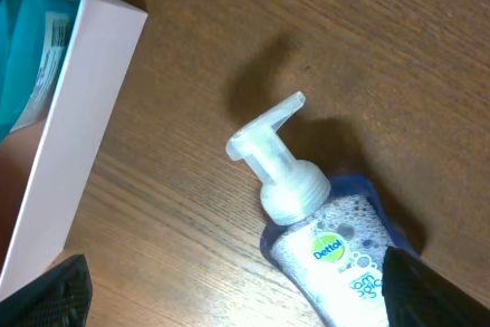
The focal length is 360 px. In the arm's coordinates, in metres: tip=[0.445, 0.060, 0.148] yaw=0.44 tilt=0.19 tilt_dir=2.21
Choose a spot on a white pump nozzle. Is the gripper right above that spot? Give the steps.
White pump nozzle: pixel (296, 183)
Going straight down, the gripper lands at: (231, 147)
Error right in the picture ≈ 0.038 m
Error up in the picture ≈ -0.018 m
Picture right, in the arm's axes = (cos(yaw), sin(yaw)) = (cos(0.44), sin(0.44)) = (0.905, 0.426)
Picture up, in the arm's axes = (-sin(yaw), cos(yaw)) = (-0.426, 0.905)
Move = error right · picture right + error up · picture up = 0.038 · (0.905, 0.426) + (-0.018) · (-0.426, 0.905) = (0.042, 0.000) m
Target = tip + move = (0.445, 0.060) + (0.042, 0.000) = (0.487, 0.060) m
Distance to move = √(0.042² + 0.000²) = 0.042 m
Lined up (within 0.02 m)? 0.042 ≥ 0.02, so no
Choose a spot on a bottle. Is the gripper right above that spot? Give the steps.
Bottle: pixel (330, 233)
Going straight down, the gripper lands at: (231, 147)
Error right in the picture ≈ 0.058 m
Error up in the picture ≈ -0.044 m
Picture right, in the arm's axes = (cos(yaw), sin(yaw)) = (cos(0.44), sin(0.44)) = (0.905, 0.426)
Picture up, in the arm's axes = (-sin(yaw), cos(yaw)) = (-0.426, 0.905)
Move = error right · picture right + error up · picture up = 0.058 · (0.905, 0.426) + (-0.044) · (-0.426, 0.905) = (0.071, -0.015) m
Target = tip + move = (0.445, 0.060) + (0.071, -0.015) = (0.516, 0.045) m
Distance to move = √(0.071² + (-0.015)²) = 0.073 m
Lined up (within 0.02 m)? 0.073 ≥ 0.02, so no
